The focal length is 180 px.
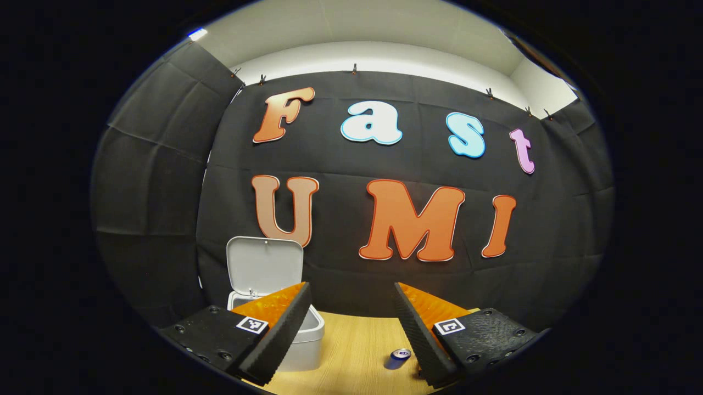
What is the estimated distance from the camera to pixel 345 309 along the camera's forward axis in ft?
2.155

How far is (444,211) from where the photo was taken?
57.6cm

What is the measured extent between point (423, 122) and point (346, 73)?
0.505 metres

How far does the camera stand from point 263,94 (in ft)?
2.472

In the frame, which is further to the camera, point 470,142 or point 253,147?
point 253,147

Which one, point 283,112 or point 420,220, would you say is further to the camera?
point 283,112

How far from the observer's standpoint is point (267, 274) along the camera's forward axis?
0.402 m

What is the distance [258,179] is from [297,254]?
0.438 metres

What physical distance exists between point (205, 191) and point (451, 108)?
1.232 m

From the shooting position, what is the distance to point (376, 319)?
2.129 ft

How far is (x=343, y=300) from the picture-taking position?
65.4 centimetres

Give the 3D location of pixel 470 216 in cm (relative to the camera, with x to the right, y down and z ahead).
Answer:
(45.7, 7.3, 55.9)

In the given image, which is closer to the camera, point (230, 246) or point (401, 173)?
point (230, 246)

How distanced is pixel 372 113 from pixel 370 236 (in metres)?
0.562

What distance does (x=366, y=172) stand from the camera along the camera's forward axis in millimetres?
636

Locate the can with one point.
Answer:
(400,357)

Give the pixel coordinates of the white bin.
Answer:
(308,339)

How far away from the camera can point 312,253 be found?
660mm

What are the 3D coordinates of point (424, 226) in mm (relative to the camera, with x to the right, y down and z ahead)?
(264, 109, 588)
